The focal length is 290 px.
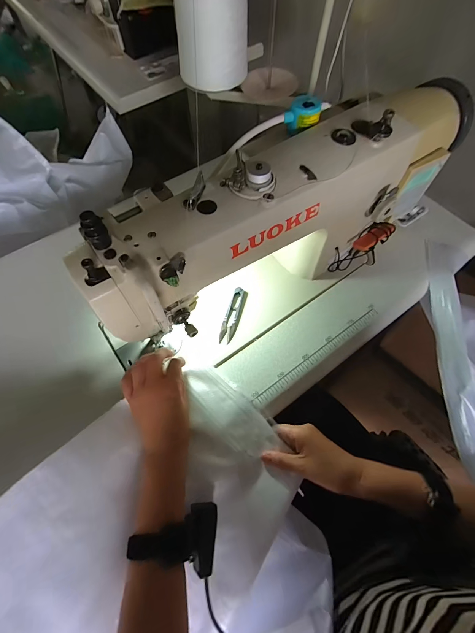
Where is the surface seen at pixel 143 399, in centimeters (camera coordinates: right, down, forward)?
(-12.1, 10.7, 37.1)

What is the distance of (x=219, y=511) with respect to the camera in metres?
0.377

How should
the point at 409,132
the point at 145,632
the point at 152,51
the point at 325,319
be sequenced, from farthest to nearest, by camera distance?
1. the point at 152,51
2. the point at 325,319
3. the point at 409,132
4. the point at 145,632

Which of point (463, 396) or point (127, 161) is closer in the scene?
point (463, 396)

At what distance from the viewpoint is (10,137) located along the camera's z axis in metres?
0.874

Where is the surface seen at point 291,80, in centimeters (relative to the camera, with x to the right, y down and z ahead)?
(12.4, -53.7, 66.7)

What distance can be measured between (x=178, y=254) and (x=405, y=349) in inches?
23.33

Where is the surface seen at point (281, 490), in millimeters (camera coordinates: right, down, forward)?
(60, 235, 391)

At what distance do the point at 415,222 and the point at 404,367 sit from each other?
325mm

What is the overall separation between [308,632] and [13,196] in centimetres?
114.7

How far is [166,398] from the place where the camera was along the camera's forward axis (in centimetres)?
36.7

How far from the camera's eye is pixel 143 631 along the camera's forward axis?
271mm

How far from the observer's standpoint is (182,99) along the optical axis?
3.714 feet

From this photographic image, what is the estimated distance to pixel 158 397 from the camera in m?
0.368

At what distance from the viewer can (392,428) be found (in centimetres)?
87.8

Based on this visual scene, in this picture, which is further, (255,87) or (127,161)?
(127,161)

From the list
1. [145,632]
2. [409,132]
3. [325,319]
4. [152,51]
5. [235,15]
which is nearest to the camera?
[145,632]

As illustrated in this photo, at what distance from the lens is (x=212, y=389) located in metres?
0.424

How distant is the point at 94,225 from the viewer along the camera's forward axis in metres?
0.250

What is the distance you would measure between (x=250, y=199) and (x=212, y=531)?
39.3 centimetres

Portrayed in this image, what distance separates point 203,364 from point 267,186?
265 mm

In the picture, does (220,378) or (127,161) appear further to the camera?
(127,161)

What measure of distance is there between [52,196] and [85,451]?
2.768 ft
